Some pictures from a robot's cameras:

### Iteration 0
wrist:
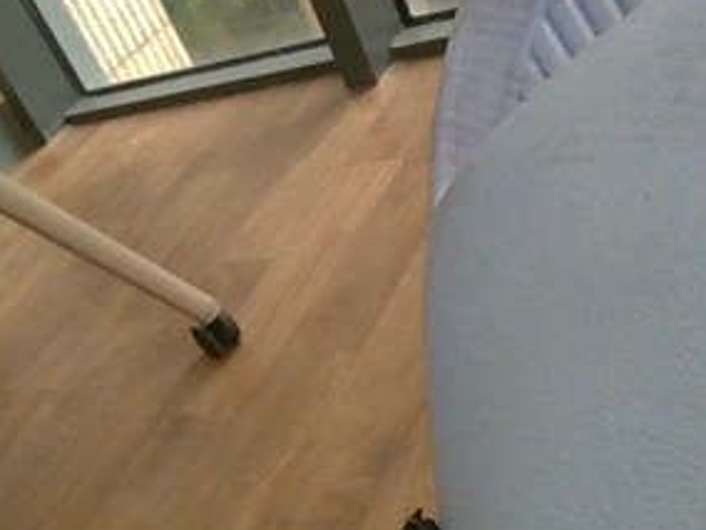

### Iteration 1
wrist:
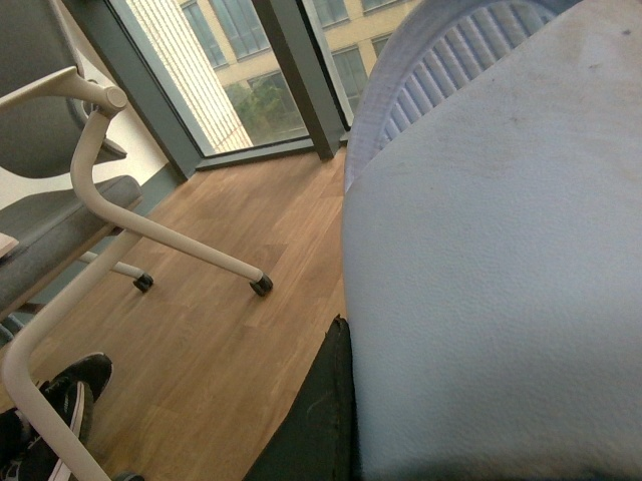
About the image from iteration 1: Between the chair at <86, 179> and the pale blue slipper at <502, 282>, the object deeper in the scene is the chair.
